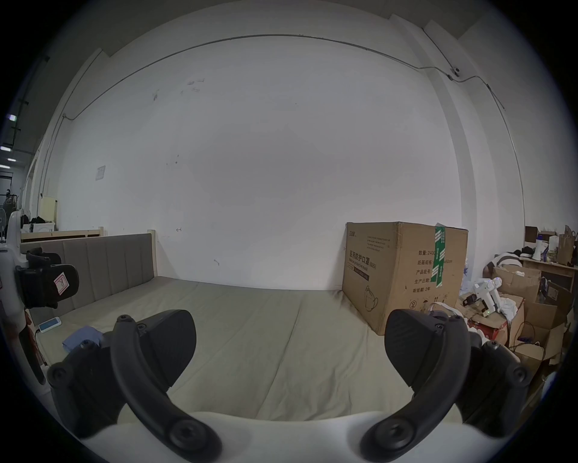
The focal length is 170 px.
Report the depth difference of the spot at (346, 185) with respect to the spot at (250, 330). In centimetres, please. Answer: ~53.6cm
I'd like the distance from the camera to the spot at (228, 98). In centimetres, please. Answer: ~112.2cm
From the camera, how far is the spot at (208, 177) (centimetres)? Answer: ~114.4cm
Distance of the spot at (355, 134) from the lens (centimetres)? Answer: ~116.3cm
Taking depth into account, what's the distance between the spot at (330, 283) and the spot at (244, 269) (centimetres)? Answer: ~63.6cm
